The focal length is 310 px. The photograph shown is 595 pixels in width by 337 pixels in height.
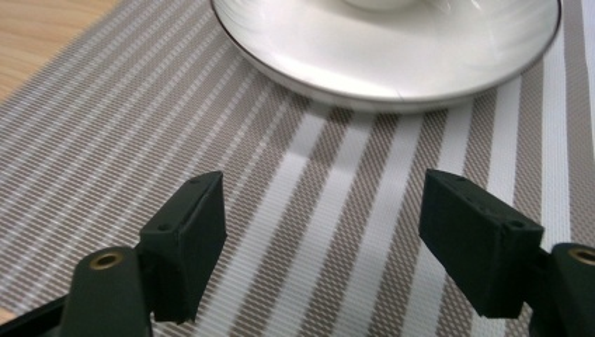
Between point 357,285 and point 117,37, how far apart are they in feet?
0.647

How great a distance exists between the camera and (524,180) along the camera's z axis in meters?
0.138

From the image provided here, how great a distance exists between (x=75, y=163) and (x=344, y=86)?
13.5 cm

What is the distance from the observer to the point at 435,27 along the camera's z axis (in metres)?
0.179

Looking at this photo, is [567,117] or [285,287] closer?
[285,287]

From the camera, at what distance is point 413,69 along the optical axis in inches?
6.40

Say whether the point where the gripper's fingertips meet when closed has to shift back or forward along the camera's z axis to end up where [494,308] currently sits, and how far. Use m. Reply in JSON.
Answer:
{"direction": "back", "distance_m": 0.045}

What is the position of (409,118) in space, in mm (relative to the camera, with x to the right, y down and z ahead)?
(58, -26, 155)

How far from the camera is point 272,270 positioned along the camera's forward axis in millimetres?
119

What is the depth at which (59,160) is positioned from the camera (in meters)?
0.143

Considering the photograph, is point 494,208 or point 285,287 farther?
point 285,287

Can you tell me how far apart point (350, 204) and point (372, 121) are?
1.88 inches

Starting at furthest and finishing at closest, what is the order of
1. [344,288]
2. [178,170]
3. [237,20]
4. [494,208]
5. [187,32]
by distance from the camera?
1. [187,32]
2. [237,20]
3. [178,170]
4. [344,288]
5. [494,208]

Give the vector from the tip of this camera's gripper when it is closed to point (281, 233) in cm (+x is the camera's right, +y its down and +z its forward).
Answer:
(-1.5, 1.8, 1.4)

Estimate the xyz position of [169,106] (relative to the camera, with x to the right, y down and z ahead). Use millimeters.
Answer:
(-67, -33, 160)

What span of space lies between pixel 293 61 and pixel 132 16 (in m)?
0.118

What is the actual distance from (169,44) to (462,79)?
0.167m

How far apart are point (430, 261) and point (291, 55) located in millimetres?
124

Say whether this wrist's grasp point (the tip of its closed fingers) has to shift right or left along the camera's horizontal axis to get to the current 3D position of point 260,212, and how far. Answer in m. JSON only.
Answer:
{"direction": "left", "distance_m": 0.024}

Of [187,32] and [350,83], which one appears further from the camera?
[187,32]

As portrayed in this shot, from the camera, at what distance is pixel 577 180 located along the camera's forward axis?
0.453 ft

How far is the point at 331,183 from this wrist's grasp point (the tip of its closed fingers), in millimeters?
26

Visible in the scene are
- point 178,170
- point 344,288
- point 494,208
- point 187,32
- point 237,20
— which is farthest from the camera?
point 187,32

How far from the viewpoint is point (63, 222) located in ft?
0.420

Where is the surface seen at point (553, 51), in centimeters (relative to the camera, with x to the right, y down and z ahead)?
(15.4, -7.1, 18.1)

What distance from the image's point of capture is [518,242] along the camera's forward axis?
6.3cm

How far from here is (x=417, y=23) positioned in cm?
18.1
